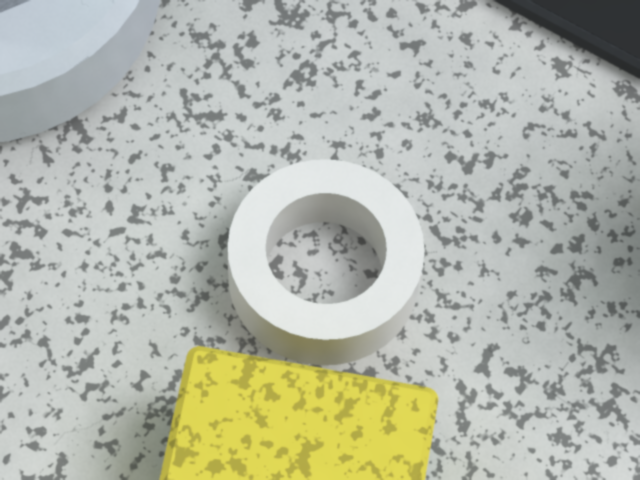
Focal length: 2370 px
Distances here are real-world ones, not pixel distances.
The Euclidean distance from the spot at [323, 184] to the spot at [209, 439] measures 0.087 m.
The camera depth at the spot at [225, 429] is 0.580 m.
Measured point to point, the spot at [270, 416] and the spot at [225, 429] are 0.012 m apart.
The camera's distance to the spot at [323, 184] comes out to 0.630 m.
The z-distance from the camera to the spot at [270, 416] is 0.581 m.
